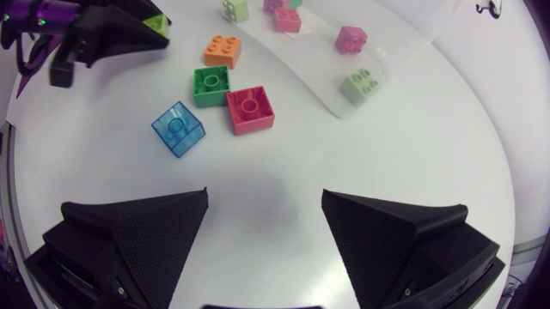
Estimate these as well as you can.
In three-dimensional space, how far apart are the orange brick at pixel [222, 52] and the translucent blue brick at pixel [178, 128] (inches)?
That's roughly 3.6 inches.
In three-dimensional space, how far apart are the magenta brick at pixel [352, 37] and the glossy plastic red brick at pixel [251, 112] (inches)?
That's roughly 6.4 inches.
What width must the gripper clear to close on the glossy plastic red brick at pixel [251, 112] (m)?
Somewhere near 0.033 meters.
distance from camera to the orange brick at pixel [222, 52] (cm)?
Roughly 17.7 centimeters.
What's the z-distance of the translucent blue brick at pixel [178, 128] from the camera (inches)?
5.5 inches.
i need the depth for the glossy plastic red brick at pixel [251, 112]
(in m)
I'd estimate 0.149 meters.
